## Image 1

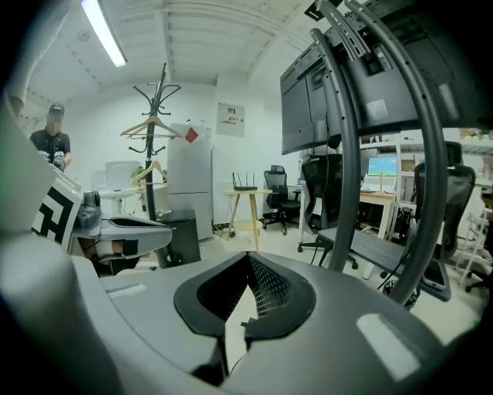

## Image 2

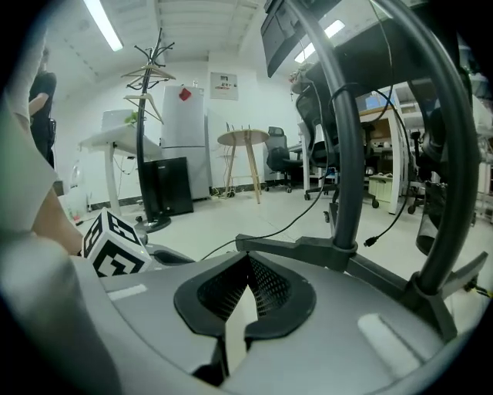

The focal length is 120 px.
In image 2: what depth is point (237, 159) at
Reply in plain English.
I'd estimate 1.83 meters.
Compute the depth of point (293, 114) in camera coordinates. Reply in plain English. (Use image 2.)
Close to 2.16 meters.
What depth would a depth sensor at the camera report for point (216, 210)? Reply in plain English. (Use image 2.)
Point (216, 210) sits about 1.02 meters away.
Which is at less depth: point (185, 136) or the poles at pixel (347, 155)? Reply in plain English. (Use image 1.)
Should be the poles at pixel (347, 155).
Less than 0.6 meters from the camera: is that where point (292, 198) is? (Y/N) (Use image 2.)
N
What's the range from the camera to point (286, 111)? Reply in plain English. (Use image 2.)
Estimated at 2.08 meters.
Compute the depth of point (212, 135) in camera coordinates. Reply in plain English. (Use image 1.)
That's 1.66 meters.
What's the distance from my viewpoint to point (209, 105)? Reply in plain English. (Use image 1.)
It's about 1.69 meters away.
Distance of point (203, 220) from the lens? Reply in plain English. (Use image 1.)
About 1.44 meters.
